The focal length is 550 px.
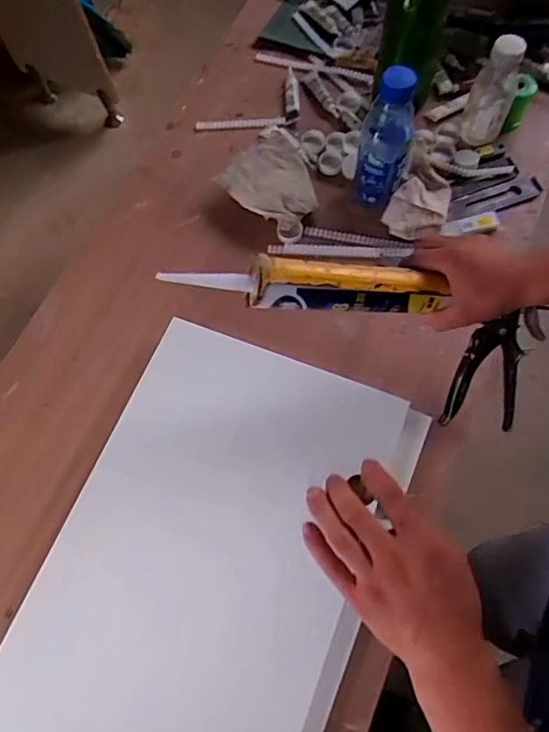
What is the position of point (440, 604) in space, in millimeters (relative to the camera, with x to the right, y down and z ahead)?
(109, 156, 359)

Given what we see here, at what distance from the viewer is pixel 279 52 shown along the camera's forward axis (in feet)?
3.52

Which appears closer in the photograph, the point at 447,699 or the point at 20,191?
the point at 447,699

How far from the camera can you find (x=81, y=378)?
0.74 metres

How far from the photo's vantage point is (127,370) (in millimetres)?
768

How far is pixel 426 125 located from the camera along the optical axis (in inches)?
37.96

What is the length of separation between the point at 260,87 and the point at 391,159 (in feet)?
1.29

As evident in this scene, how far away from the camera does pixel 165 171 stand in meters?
0.87

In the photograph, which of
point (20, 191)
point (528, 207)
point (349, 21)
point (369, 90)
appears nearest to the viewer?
point (528, 207)

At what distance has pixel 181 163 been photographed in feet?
2.90

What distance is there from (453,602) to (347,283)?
0.953ft

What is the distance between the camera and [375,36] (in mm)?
1106

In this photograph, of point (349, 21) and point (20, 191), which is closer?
point (349, 21)

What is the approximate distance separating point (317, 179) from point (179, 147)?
0.784 ft

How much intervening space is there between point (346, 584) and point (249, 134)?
76.4cm

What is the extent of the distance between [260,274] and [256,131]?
0.52 metres

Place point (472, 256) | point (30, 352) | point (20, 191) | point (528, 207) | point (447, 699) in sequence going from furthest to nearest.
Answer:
1. point (20, 191)
2. point (528, 207)
3. point (30, 352)
4. point (472, 256)
5. point (447, 699)

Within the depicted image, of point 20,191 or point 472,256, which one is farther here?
point 20,191

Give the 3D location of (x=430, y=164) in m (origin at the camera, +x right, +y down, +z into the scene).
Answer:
(0.248, -0.321, 0.874)

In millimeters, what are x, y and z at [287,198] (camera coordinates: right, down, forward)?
(18, -242, 792)

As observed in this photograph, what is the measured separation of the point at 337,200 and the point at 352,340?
23.3 centimetres

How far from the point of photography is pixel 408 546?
37.0cm

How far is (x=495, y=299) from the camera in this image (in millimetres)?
537
